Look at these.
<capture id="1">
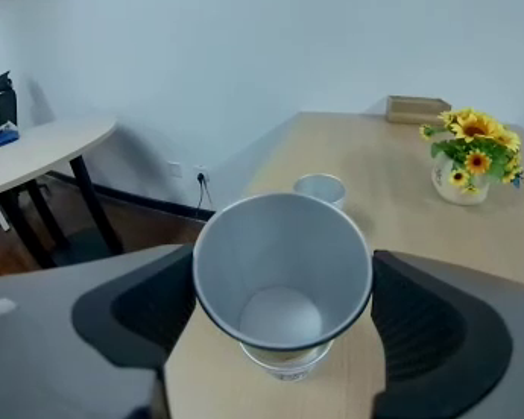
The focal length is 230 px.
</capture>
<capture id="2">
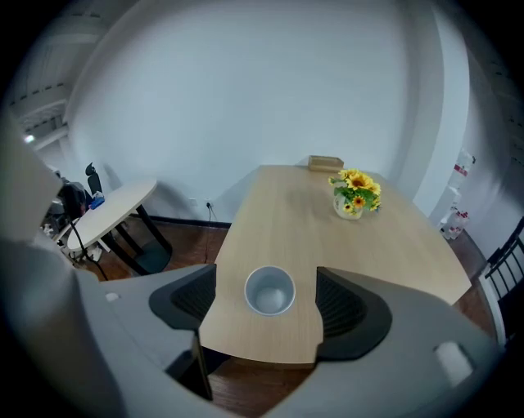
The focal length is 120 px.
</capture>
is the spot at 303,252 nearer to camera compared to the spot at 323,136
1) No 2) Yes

2

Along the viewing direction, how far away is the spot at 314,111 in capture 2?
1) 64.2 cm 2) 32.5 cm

1

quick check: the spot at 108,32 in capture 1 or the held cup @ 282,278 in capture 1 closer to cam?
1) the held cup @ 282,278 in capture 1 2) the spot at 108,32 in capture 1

1

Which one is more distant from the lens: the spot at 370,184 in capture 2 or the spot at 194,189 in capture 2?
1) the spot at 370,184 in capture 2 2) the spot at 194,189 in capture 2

2

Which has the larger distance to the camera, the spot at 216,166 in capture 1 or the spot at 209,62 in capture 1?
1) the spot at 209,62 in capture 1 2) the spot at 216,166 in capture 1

2

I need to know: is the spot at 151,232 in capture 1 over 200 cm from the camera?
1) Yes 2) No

2

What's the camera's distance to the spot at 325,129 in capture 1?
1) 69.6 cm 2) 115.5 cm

1

